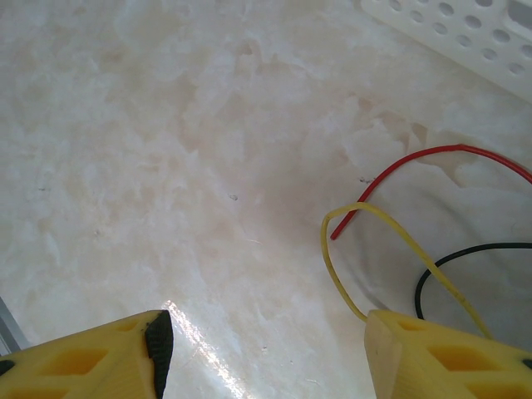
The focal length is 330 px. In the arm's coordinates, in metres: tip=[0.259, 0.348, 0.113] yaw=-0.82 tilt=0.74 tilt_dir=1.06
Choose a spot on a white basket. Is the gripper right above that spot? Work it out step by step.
White basket: at (485, 35)
Going straight down, the gripper lands at: (314, 306)
Error right in the picture ≈ 0.094 m
Error up in the picture ≈ 0.130 m
Picture right, in the arm's axes = (cos(yaw), sin(yaw)) = (cos(-0.82), sin(-0.82)) = (0.682, -0.731)
Picture up, in the arm's axes = (-sin(yaw), cos(yaw)) = (0.731, 0.682)
Move = error right * picture right + error up * picture up = 0.094 * (0.682, -0.731) + 0.130 * (0.731, 0.682) = (0.159, 0.020) m
Target = tip + move = (0.259, 0.348) + (0.159, 0.020) = (0.418, 0.368) m
Length of the move = sqrt(0.159^2 + 0.020^2) = 0.160 m
Lined up (within 0.02 m)? 0.160 >= 0.02, so no
